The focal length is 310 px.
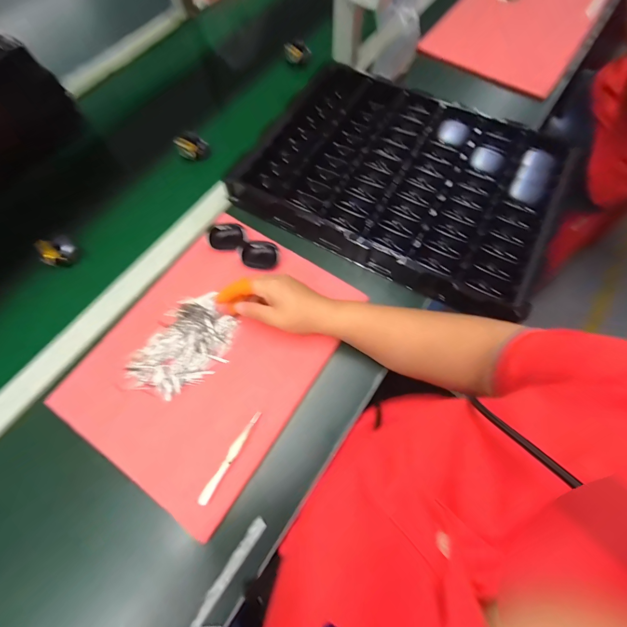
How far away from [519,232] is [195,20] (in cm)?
85.2

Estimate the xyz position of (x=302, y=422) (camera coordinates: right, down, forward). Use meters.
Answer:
(-0.014, 0.137, 0.395)

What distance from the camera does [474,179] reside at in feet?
1.570

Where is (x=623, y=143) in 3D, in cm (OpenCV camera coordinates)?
(64.7, -35.6, 65.6)

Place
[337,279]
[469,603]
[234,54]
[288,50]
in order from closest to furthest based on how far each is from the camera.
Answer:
1. [469,603]
2. [337,279]
3. [288,50]
4. [234,54]

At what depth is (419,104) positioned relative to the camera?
0.544m

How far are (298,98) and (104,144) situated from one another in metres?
0.409

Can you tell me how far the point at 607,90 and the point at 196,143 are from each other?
0.848m

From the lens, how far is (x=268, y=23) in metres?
0.967

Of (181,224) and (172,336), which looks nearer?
(172,336)

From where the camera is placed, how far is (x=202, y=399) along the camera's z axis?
385 millimetres

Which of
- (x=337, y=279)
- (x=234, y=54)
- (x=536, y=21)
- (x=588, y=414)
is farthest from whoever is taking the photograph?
(x=234, y=54)

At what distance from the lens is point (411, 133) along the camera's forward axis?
51.1cm

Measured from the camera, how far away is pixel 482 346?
34.1cm

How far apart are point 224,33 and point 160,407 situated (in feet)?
3.882

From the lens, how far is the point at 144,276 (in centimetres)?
46.8

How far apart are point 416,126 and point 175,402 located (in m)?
0.561

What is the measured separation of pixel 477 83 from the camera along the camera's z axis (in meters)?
0.619

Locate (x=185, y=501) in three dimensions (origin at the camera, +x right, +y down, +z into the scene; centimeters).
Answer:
(-14.0, 20.5, 34.3)

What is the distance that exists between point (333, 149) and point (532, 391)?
0.464 meters

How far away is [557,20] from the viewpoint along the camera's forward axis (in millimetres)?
759

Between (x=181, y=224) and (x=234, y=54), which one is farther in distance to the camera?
(x=234, y=54)

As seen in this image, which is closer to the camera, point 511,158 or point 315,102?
point 511,158
